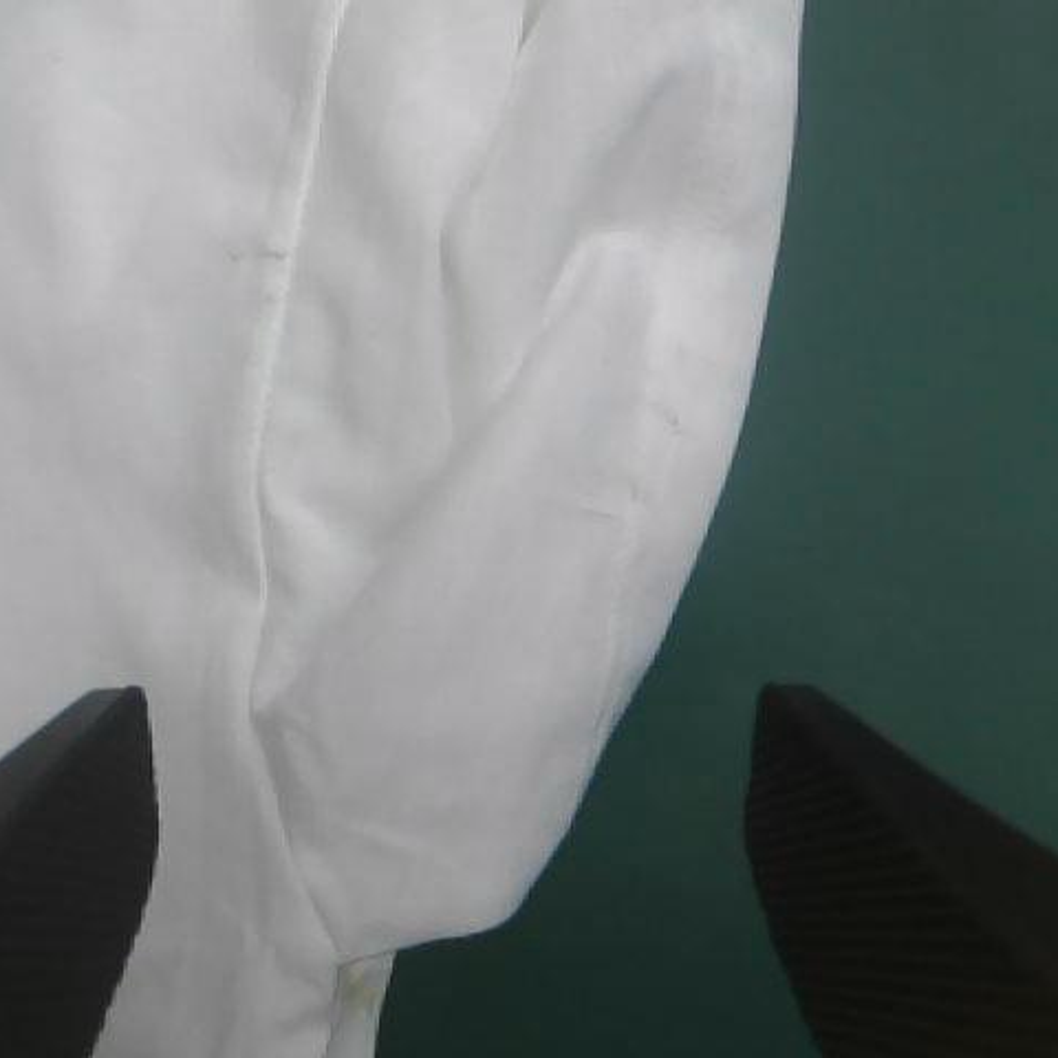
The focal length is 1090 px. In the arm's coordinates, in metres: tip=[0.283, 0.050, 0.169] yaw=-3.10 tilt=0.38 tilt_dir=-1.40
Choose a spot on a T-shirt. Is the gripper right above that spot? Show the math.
T-shirt: at (62, 331)
Going straight down, the gripper lands at: (458, 645)
Offset right in the picture ≈ -0.081 m
Offset up in the picture ≈ 0.060 m
Picture right, in the arm's axes = (cos(yaw), sin(yaw)) = (cos(-3.10), sin(-3.10)) = (-0.999, -0.042)
Picture up, in the arm's axes = (-sin(yaw), cos(yaw)) = (0.042, -0.999)
Move = offset right × picture right + offset up × picture up = -0.081 × (-0.999, -0.042) + 0.060 × (0.042, -0.999) = (0.083, -0.057) m
Goal = tip + move = (0.283, 0.050) + (0.083, -0.057) = (0.366, -0.007) m
Distance to move = √(0.083² + (-0.057)²) = 0.101 m
Lined up (within 0.02 m)? 0.101 ≥ 0.02, so no
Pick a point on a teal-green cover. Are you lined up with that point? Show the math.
Teal-green cover: at (964, 331)
Going straight down, the gripper lands at: (458, 645)
Offset right in the picture ≈ 0.096 m
Offset up in the picture ≈ 0.064 m
Picture right, in the arm's axes = (cos(yaw), sin(yaw)) = (cos(-3.10), sin(-3.10)) = (-0.999, -0.042)
Picture up, in the arm's axes = (-sin(yaw), cos(yaw)) = (0.042, -0.999)
Move = offset right × picture right + offset up × picture up = 0.096 × (-0.999, -0.042) + 0.064 × (0.042, -0.999) = (-0.093, -0.068) m
Goal = tip + move = (0.283, 0.050) + (-0.093, -0.068) = (0.190, -0.018) m
Distance to move = √((-0.093)² + (-0.068)²) = 0.115 m
Lined up (within 0.02 m)? 0.115 ≥ 0.02, so no
